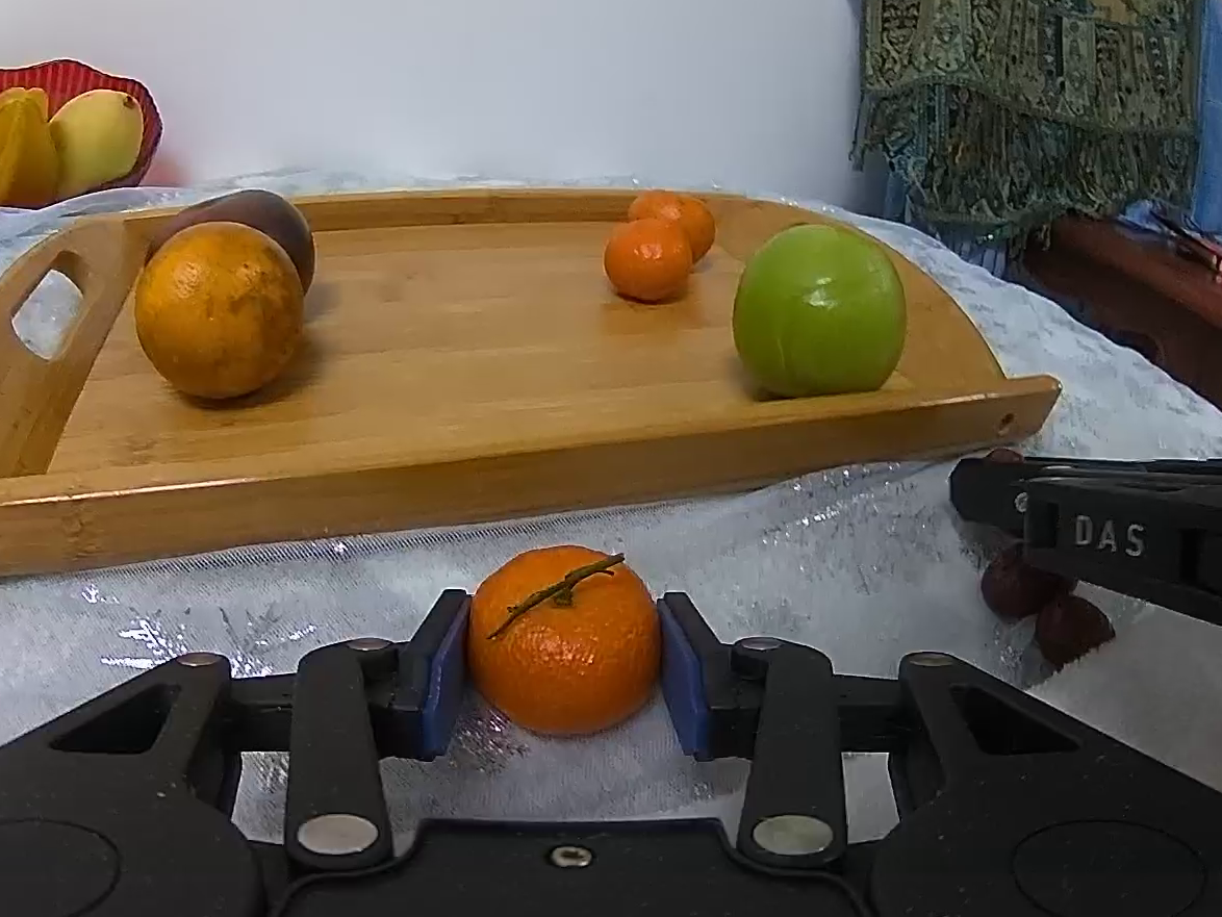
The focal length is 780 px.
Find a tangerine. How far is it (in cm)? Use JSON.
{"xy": [566, 641], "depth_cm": 13.3}
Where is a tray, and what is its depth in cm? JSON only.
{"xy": [408, 485], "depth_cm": 18.2}
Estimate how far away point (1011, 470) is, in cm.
18.7
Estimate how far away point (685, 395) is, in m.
0.259
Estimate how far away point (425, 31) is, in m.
0.654
